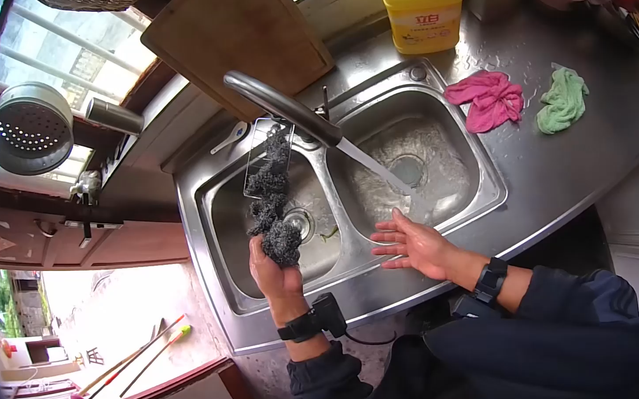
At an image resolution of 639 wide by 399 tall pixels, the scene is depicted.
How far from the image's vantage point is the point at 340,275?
1.880ft

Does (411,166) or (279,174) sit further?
(411,166)

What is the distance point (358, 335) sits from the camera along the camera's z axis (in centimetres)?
133.0

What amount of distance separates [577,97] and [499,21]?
0.931 ft

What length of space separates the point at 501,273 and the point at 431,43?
0.459m

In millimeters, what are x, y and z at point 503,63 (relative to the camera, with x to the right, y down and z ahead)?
(403, -307, 444)

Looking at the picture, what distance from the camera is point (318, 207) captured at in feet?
2.677

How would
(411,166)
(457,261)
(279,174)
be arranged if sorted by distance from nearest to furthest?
(457,261), (279,174), (411,166)

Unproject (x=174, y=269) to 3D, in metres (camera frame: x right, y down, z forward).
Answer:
(-1.229, 0.586, 1.980)

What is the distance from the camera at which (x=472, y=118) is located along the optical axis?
0.464 metres

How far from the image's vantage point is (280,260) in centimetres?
40.6

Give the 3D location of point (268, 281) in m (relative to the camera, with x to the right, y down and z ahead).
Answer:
(-0.079, 0.122, 0.389)

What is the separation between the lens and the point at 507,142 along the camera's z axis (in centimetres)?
43.7

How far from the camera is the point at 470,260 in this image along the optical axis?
0.331 metres

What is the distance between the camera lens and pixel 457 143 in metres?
0.616

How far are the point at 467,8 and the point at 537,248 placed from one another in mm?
1441

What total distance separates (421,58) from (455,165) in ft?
0.949

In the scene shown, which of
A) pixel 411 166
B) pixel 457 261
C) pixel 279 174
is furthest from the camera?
pixel 411 166

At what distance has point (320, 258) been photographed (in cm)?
78.3

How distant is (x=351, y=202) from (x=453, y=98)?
1.170ft

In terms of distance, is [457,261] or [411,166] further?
[411,166]

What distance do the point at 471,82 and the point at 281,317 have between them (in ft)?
1.878
